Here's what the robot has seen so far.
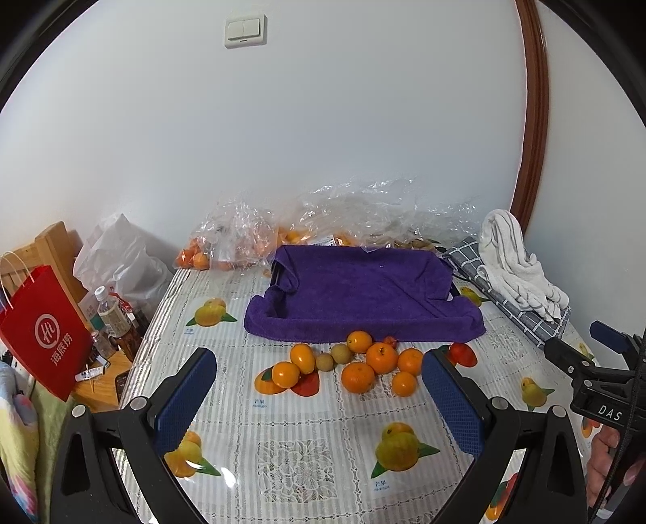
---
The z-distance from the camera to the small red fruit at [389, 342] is 33.0 cm.
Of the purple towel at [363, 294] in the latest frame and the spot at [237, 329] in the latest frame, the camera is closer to the spot at [237, 329] in the latest frame.
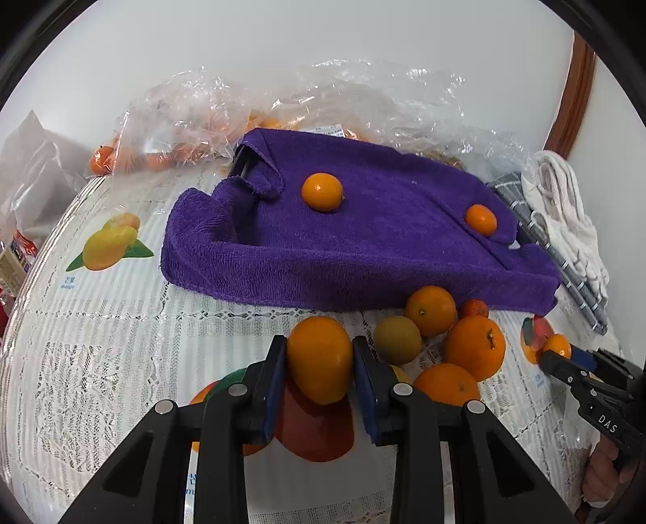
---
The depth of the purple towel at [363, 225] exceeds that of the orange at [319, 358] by 10.3 cm.
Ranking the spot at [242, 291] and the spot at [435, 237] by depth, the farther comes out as the spot at [435, 237].
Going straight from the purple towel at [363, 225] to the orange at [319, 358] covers 13.5 cm.
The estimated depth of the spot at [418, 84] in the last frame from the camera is 25.3 cm.
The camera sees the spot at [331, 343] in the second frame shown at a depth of 10.3 cm.
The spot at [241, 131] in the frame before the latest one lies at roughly 45.4 cm from the camera.
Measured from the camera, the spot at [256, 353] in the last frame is 12.4 cm away.
